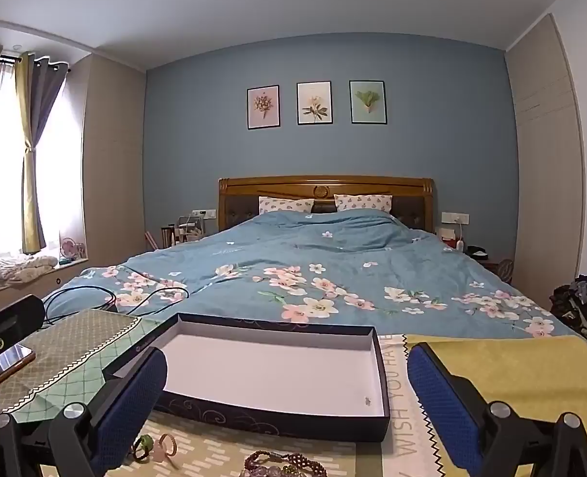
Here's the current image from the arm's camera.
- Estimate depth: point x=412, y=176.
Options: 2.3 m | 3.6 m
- 2.3 m
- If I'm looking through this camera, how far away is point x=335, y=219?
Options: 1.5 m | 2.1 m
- 2.1 m
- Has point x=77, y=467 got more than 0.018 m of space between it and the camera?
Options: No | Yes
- Yes
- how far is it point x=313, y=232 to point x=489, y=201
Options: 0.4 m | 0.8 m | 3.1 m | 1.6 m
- 1.6 m
